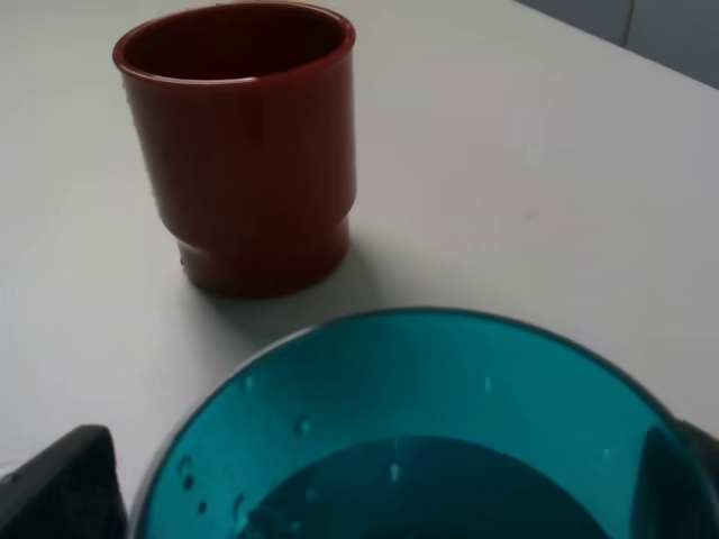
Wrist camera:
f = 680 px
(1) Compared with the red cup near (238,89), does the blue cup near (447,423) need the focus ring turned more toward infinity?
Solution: No.
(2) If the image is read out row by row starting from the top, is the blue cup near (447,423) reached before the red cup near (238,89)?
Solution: No.
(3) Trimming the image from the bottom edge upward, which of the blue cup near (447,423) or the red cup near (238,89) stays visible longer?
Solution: The red cup.
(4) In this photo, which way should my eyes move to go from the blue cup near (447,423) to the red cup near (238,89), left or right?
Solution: Left.
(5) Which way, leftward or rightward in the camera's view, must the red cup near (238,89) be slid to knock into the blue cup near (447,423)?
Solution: Rightward.
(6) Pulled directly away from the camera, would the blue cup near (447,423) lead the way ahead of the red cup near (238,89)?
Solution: No.
